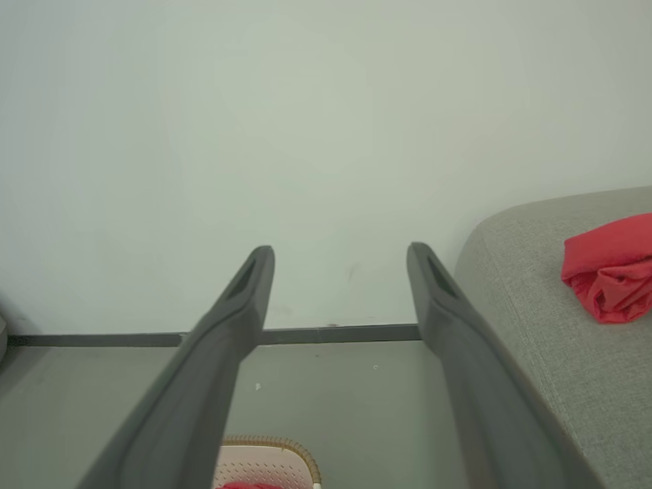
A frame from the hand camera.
nearer the camera? point x=53, y=167 or point x=177, y=65 point x=177, y=65
What depth does the camera see point x=12, y=447 at in metres? 0.689
What depth would a depth sensor at the camera report for point x=418, y=57 in metres? 0.426
farther from camera: point x=167, y=178 than point x=365, y=324? True or false? False.
Depth reading at point x=94, y=123 in metres? 0.564
